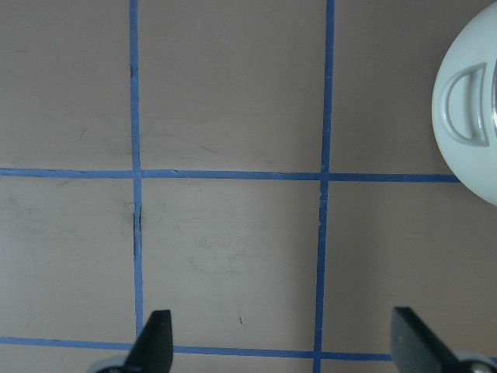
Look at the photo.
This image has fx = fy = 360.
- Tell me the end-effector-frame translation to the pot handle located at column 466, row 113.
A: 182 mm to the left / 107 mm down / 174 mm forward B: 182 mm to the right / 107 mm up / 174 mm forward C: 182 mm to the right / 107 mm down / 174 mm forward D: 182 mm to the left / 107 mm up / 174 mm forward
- B: 182 mm to the right / 107 mm up / 174 mm forward
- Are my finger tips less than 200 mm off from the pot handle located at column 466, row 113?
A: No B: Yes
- A: No
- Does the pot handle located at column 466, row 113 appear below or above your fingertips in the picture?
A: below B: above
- B: above
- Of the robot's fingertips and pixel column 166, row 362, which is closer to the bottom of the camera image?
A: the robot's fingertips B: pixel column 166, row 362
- B: pixel column 166, row 362
